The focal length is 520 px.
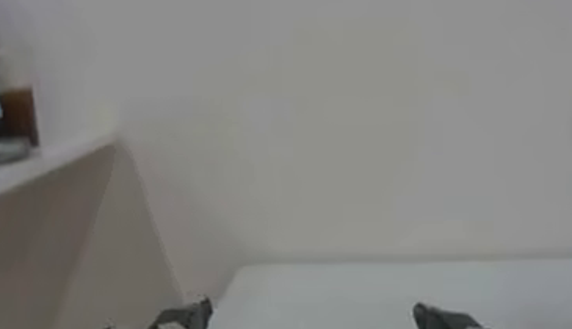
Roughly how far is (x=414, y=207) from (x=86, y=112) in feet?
1.540

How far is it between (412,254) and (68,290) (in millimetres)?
541

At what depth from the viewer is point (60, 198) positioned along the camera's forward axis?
2.559ft

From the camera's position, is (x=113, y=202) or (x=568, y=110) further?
(x=113, y=202)

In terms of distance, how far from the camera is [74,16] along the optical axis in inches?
27.90

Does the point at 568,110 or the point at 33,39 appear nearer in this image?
the point at 568,110

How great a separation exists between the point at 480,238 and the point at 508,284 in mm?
80

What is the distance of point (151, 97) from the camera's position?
0.708m

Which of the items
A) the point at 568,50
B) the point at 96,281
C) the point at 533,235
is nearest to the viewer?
the point at 568,50

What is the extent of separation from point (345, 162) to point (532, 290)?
0.864 feet

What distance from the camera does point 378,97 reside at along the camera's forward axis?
2.087 feet

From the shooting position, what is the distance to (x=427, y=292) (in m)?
0.581

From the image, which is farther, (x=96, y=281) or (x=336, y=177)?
(x=96, y=281)

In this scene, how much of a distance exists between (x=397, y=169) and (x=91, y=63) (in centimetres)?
43.7

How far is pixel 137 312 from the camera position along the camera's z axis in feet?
2.606

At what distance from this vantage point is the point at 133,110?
719 millimetres

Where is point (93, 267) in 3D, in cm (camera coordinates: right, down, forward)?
(-29.8, 15.9, 79.5)

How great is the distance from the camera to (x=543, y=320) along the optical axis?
1.645 feet

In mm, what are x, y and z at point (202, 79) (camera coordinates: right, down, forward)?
(-108, -111, 685)

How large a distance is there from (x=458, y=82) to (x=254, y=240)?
33.7cm

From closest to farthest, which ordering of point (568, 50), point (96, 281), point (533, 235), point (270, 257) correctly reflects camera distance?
point (568, 50) → point (533, 235) → point (270, 257) → point (96, 281)

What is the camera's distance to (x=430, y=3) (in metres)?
0.599

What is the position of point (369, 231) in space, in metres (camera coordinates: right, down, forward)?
(0.109, 0.088, 0.676)
